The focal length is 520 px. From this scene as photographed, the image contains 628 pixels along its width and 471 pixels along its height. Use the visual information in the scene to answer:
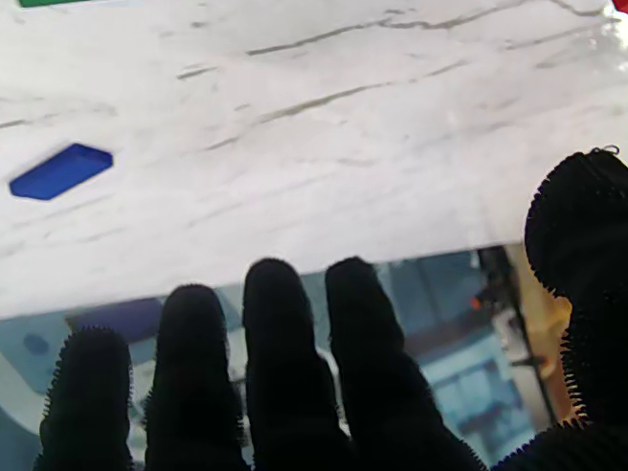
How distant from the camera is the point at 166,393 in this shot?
122mm

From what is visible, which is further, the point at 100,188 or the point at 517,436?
the point at 517,436

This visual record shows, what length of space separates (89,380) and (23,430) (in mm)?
541

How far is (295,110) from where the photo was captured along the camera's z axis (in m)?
0.221

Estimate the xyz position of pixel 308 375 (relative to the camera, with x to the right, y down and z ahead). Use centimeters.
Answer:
(-0.1, 3.4, 12.5)

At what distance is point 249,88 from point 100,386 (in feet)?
0.387

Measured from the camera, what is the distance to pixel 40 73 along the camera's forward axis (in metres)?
0.161

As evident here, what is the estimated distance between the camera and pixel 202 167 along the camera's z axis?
0.817 ft

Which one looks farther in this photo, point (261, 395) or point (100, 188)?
point (100, 188)

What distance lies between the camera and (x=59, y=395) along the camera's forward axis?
4.85 inches

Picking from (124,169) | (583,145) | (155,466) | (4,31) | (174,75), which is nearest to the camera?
(155,466)

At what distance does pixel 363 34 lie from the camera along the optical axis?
18.4 centimetres

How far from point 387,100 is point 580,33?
0.287 ft

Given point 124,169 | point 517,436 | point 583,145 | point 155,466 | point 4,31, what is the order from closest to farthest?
point 155,466 → point 4,31 → point 124,169 → point 583,145 → point 517,436

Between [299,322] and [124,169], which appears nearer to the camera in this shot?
[299,322]

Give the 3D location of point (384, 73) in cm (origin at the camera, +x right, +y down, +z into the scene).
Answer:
(2.9, -6.5, 21.1)

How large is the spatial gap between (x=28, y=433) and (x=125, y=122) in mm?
510

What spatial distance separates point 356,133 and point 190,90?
9.6 centimetres

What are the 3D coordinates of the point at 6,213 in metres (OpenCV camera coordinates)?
(-0.137, -0.010, 0.242)

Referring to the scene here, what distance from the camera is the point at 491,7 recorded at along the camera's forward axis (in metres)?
0.188

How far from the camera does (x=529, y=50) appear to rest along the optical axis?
0.225 m

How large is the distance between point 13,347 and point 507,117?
574mm

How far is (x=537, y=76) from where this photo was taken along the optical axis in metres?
0.250
